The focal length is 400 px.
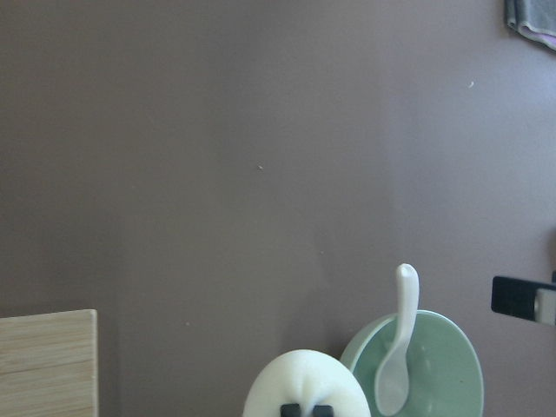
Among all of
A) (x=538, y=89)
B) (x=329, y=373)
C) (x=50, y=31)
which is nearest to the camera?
(x=329, y=373)

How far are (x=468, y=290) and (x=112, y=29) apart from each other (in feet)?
1.37

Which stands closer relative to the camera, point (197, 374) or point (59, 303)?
point (59, 303)

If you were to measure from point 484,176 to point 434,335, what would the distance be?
0.20 metres

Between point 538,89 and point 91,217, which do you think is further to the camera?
point 538,89

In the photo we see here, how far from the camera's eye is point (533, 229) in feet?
1.54

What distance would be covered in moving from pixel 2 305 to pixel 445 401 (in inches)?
14.07

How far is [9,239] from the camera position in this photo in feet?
0.93

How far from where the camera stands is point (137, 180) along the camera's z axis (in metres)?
0.32

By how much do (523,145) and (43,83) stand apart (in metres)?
0.50

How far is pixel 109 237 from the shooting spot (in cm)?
30.6

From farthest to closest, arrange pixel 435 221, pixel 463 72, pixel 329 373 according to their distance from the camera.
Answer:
1. pixel 463 72
2. pixel 435 221
3. pixel 329 373

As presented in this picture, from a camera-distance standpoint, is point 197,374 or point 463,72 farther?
point 463,72

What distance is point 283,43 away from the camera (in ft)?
1.26

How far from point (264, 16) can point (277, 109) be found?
9.1 cm

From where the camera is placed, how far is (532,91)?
0.50 metres

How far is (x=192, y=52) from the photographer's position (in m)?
0.35

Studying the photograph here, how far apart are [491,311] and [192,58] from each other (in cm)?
39.3

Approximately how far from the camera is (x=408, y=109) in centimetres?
42.7

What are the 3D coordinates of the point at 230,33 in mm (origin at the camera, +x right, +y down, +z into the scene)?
(-43, -161, 366)

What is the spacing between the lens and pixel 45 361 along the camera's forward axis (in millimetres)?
267

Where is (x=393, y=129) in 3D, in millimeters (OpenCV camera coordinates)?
(118, -83, 416)

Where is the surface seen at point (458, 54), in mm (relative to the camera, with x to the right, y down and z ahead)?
(207, -181, 465)
